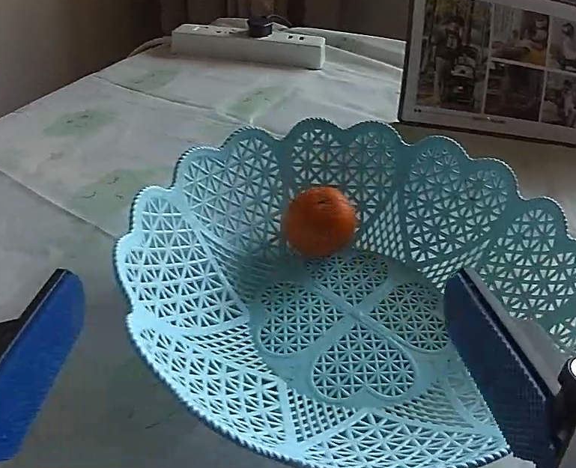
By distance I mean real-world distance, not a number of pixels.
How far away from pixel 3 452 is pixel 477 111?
43.9cm

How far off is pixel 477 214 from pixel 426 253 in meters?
0.038

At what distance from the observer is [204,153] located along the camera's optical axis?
0.795 feet

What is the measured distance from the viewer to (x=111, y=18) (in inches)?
30.12

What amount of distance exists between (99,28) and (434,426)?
2.782 feet

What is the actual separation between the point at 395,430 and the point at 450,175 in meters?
0.159

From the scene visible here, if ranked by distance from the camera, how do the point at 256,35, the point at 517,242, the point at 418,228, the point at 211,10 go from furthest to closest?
1. the point at 211,10
2. the point at 256,35
3. the point at 418,228
4. the point at 517,242

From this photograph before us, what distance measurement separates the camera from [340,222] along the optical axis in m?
0.240

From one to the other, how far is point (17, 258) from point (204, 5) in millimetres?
723

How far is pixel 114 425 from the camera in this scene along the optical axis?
0.174 meters

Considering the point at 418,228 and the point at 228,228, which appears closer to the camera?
the point at 228,228

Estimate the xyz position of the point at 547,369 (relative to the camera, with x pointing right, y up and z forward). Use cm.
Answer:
(4.9, -2.8, 7.5)

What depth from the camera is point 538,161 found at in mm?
378

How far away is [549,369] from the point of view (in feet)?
0.245

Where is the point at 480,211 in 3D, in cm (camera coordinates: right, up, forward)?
(11.3, 1.0, 25.5)

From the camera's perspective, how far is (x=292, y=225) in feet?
0.810

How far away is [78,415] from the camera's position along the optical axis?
174 millimetres

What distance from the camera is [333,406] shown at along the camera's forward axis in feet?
0.634

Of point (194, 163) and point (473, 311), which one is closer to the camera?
point (473, 311)

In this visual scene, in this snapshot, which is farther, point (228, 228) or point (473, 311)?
point (228, 228)

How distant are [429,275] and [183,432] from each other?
6.24 inches

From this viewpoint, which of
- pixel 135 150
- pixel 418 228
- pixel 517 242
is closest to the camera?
pixel 517 242

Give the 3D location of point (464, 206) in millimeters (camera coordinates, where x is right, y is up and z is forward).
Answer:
(105, 14, 261)
